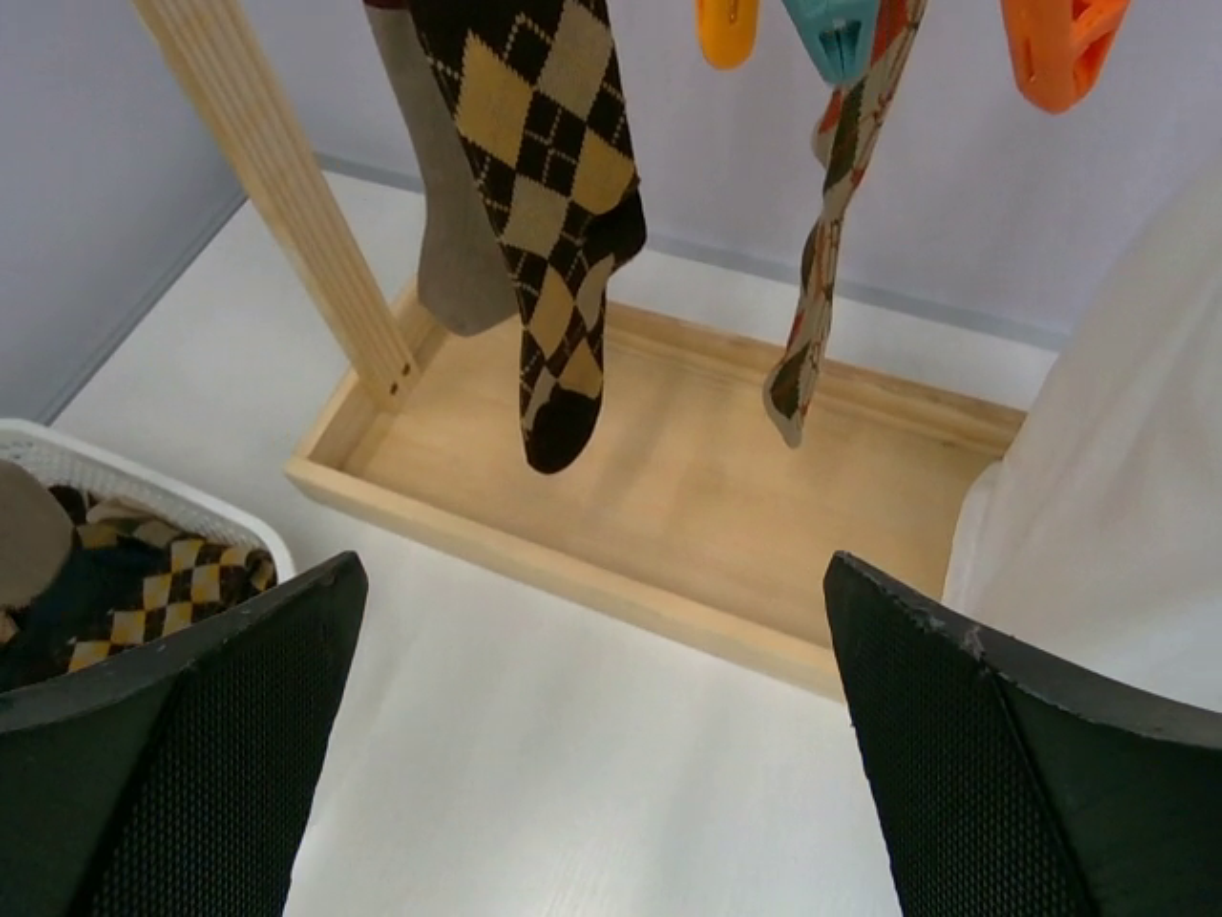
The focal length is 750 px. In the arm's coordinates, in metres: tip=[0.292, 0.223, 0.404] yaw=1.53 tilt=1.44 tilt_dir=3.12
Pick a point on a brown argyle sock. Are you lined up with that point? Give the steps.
Brown argyle sock: pixel (524, 67)
Where the gripper would land if it went straight down: (649, 820)
Offset right in the picture ≈ -0.027 m
Offset up in the picture ≈ 0.189 m
Picture right, in the arm's axes = (cos(yaw), sin(yaw)) = (cos(1.53), sin(1.53)) = (0.041, 0.999)
Picture up, in the arm's axes = (-sin(yaw), cos(yaw)) = (-0.999, 0.041)
Move = offset right * picture right + offset up * picture up = -0.027 * (0.041, 0.999) + 0.189 * (-0.999, 0.041) = (-0.190, -0.019) m
Target = tip + move = (0.292, 0.223) + (-0.190, -0.019) = (0.102, 0.204) m
Length of the move = sqrt((-0.190)^2 + (-0.019)^2) = 0.191 m
Lined up (within 0.02 m)? 0.191 >= 0.02, so no
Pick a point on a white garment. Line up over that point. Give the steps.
White garment: pixel (1089, 543)
Where the gripper would land if it went straight down: (649, 820)
Offset right in the picture ≈ 0.237 m
Offset up in the picture ≈ 0.110 m
Picture right, in the arm's axes = (cos(yaw), sin(yaw)) = (cos(1.53), sin(1.53)) = (0.041, 0.999)
Picture up, in the arm's axes = (-sin(yaw), cos(yaw)) = (-0.999, 0.041)
Move = offset right * picture right + offset up * picture up = 0.237 * (0.041, 0.999) + 0.110 * (-0.999, 0.041) = (-0.100, 0.241) m
Target = tip + move = (0.292, 0.223) + (-0.100, 0.241) = (0.192, 0.464) m
Length of the move = sqrt((-0.100)^2 + 0.241^2) = 0.261 m
Already lined up (within 0.02 m)? 0.261 >= 0.02, so no
